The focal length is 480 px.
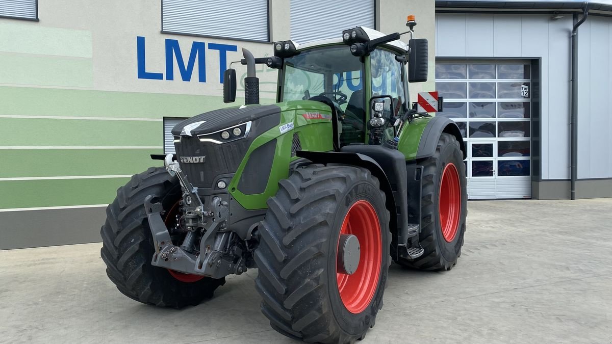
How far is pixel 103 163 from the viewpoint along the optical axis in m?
7.26

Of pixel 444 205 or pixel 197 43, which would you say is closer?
pixel 444 205

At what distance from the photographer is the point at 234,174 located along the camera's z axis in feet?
11.0

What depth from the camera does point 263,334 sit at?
3.50 meters

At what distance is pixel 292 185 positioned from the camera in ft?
10.3

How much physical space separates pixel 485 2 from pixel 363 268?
9.53 m

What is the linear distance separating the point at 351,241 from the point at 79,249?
490cm

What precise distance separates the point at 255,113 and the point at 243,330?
63.8 inches

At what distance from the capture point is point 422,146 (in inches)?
190

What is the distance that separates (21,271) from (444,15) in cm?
1026

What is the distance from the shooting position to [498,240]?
6.87 m

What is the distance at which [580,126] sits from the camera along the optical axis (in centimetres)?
1198

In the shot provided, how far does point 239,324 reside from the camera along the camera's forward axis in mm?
3734

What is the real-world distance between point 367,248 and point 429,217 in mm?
1202

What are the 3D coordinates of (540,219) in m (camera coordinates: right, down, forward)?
(4.34, 0.88, 8.87)

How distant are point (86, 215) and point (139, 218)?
13.0 ft

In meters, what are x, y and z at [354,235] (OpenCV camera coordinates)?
(0.34, 0.45, 3.40)

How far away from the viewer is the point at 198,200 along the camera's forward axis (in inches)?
131

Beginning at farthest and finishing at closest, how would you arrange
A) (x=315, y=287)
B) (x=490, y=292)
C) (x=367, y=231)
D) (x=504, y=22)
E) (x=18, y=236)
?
(x=504, y=22) → (x=18, y=236) → (x=490, y=292) → (x=367, y=231) → (x=315, y=287)

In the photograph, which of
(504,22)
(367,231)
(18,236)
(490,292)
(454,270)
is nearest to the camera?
(367,231)

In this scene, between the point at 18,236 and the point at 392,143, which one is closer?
the point at 392,143

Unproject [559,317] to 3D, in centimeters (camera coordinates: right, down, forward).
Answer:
(199, 114, 376)
